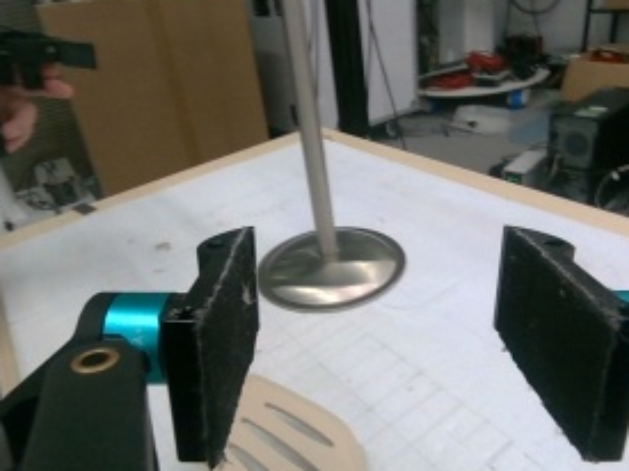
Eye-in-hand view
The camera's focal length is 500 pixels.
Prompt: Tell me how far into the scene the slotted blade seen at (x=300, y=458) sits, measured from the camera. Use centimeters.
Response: 28.2 cm.

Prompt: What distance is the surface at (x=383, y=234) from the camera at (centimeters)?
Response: 52.5 cm.

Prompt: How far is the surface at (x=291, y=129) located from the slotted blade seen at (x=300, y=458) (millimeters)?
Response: 2523 mm.

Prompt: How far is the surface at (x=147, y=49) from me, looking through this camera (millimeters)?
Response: 1906 mm.

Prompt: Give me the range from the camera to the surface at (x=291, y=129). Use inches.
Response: 106.4 in.

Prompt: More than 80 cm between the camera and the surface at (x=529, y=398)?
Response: No.

